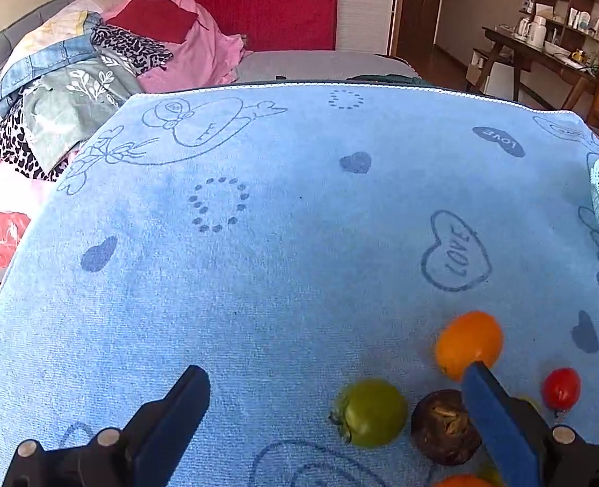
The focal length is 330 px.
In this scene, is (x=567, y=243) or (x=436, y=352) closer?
(x=436, y=352)

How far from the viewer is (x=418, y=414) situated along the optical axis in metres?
0.139

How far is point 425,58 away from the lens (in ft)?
11.671

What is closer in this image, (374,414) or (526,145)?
(374,414)

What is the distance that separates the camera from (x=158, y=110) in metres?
0.401

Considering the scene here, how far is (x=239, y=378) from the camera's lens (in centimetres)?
16.6

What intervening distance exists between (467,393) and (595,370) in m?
0.167

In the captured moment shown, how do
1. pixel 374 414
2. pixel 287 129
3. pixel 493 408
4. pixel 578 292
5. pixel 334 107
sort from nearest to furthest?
pixel 493 408 < pixel 374 414 < pixel 578 292 < pixel 287 129 < pixel 334 107

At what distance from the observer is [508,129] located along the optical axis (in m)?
0.380

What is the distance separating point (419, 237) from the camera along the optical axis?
238 millimetres

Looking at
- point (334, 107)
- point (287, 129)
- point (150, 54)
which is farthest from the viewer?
point (150, 54)

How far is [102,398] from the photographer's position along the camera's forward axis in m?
0.152

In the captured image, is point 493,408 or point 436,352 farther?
point 436,352

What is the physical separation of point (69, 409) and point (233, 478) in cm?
11.1

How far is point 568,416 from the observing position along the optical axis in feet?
0.441

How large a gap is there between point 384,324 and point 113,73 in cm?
103.8

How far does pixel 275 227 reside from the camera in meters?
0.242

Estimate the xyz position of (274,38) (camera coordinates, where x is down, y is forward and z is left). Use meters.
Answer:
(-1.843, 2.555, 0.267)

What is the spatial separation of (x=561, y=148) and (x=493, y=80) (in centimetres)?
259.3

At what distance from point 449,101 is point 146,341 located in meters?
0.494

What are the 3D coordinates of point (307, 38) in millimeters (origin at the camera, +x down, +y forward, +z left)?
(-1837, 2557, -22)

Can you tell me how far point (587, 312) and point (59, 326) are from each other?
398 millimetres

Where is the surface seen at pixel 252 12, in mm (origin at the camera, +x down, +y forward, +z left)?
(-2050, 2393, 469)
